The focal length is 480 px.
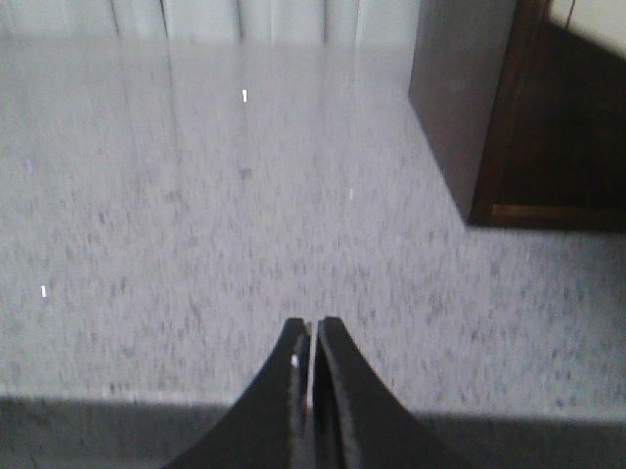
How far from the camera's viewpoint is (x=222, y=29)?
724 mm

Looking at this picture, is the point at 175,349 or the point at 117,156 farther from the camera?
the point at 117,156

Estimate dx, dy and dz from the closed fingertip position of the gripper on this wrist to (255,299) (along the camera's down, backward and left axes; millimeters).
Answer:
(6, -104, 26)

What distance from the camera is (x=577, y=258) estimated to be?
248 mm

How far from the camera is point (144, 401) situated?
17.4 cm

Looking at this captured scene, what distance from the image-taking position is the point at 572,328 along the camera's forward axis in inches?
8.09

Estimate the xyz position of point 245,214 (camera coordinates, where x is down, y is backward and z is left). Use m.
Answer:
(0.000, -0.285, 0.040)

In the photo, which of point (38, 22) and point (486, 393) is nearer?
point (486, 393)

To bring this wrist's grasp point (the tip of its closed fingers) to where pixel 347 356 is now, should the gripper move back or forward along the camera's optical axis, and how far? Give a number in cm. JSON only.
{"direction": "back", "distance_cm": 2.4}

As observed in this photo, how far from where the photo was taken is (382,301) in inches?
8.63

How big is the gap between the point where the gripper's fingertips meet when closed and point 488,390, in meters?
0.095

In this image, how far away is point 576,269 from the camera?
240mm

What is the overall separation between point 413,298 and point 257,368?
0.257 feet

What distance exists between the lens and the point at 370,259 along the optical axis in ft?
0.808

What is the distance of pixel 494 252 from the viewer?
0.252 metres

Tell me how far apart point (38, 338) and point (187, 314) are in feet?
0.194

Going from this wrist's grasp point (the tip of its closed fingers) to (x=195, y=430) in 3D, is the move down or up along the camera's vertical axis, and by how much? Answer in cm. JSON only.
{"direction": "down", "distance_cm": 4.6}

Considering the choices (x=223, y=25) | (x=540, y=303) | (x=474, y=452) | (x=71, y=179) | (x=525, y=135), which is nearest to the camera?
(x=474, y=452)

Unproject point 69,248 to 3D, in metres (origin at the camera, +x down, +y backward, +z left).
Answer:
(0.017, -0.253, 0.127)

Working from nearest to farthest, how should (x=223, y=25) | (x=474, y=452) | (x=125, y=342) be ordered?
(x=474, y=452), (x=125, y=342), (x=223, y=25)

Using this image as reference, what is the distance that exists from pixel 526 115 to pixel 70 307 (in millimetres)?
231

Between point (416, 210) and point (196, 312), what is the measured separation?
0.144m

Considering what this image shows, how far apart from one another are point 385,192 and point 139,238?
151 millimetres

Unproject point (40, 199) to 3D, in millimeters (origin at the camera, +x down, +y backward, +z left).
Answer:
(-9, -298, 167)

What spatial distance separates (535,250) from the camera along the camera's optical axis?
0.831 feet

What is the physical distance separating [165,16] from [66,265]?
583 mm

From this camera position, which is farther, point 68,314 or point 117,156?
point 117,156
